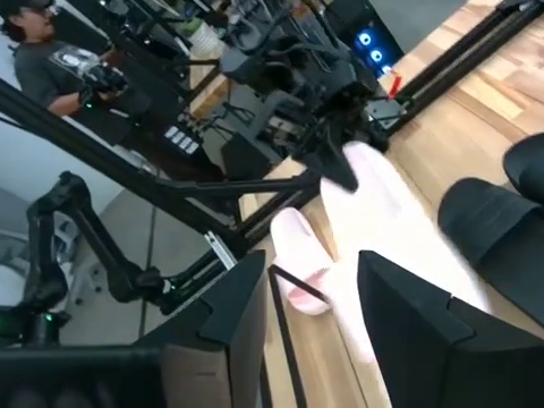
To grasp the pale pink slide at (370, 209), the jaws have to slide right.
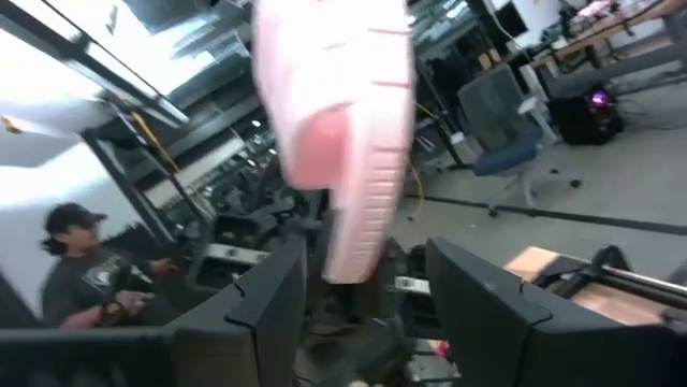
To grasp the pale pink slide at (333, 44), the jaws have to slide left.
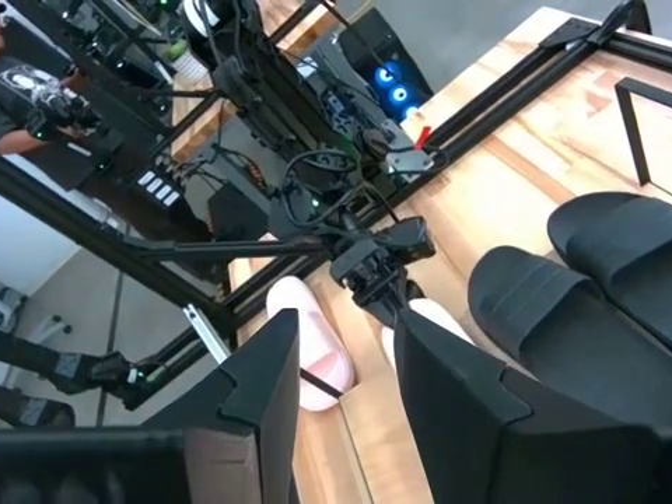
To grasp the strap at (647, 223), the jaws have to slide right.
